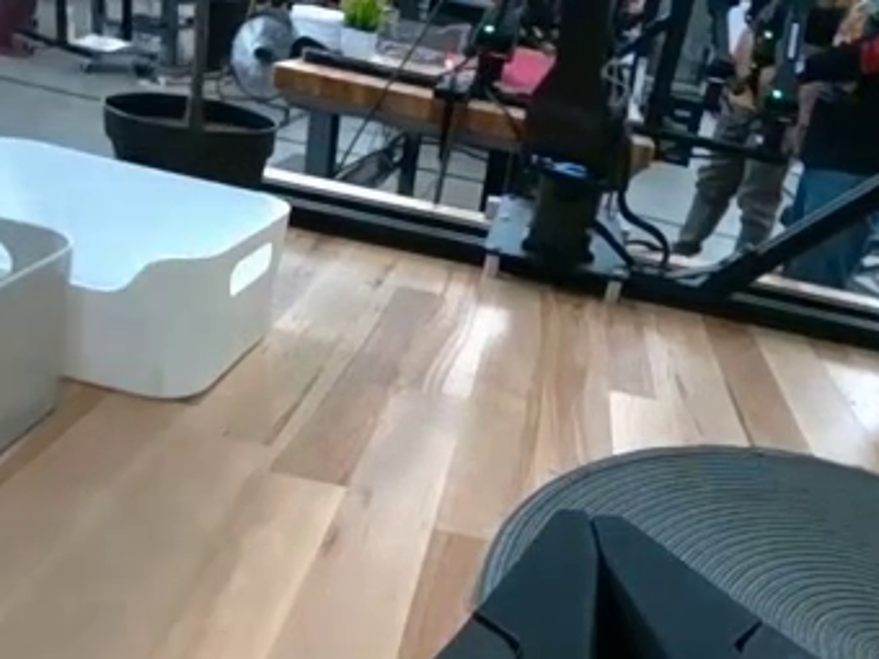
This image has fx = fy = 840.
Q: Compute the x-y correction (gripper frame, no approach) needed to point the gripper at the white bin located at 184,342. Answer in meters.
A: 0.183 to the left and 0.054 down
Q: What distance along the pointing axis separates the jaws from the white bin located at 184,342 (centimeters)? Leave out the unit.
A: 31.0
